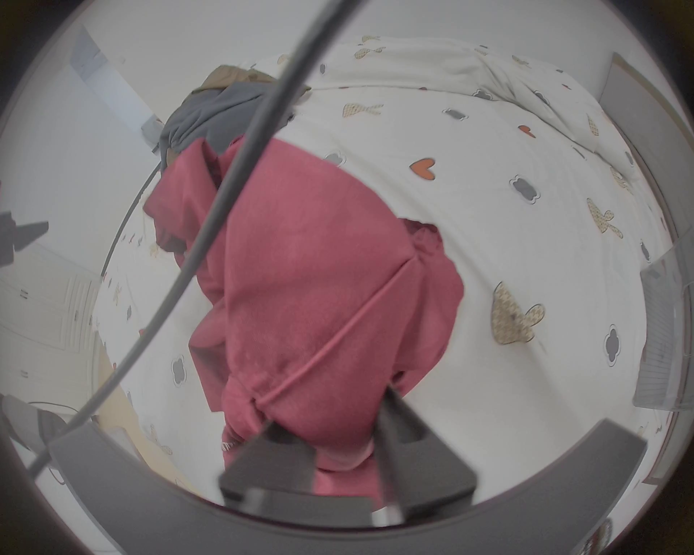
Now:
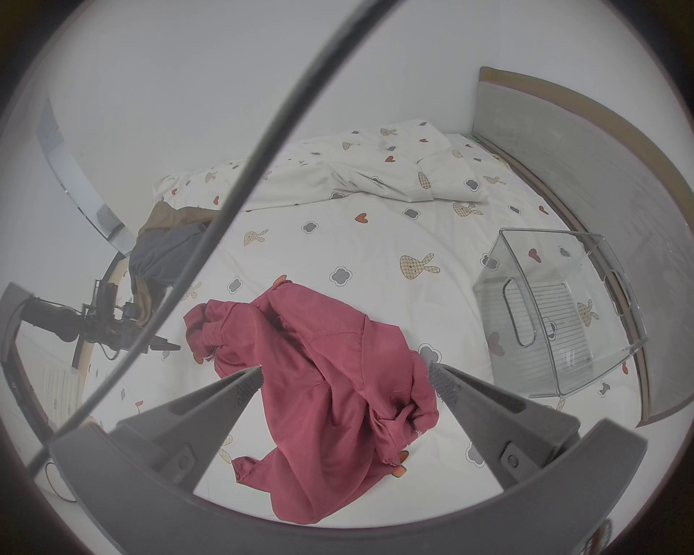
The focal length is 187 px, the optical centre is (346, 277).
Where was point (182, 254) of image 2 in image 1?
[243, 117]
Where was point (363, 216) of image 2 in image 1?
[527, 129]
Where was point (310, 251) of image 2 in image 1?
[467, 141]
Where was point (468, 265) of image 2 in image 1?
[634, 245]
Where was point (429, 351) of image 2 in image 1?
[615, 337]
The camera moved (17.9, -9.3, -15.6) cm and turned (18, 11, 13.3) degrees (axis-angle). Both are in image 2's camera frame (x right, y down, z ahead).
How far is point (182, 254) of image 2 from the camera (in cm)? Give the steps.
Same point in image 1: (243, 117)
Lens distortion: too large to triangulate
Depth ≈ 44.7 cm
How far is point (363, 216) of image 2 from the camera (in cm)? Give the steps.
Same point in image 1: (527, 129)
Lens distortion: too large to triangulate
Depth ≈ 49.7 cm
